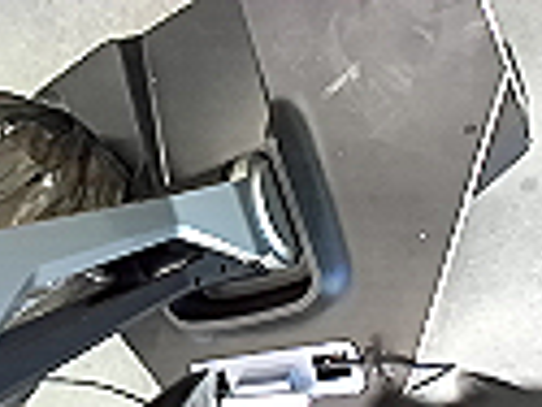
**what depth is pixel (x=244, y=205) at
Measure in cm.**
35

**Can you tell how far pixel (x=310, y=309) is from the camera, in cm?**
41

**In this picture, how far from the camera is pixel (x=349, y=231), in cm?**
39

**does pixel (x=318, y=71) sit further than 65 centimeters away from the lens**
No.

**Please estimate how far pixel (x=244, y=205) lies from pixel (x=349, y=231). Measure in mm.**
113

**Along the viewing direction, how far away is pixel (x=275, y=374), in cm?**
44

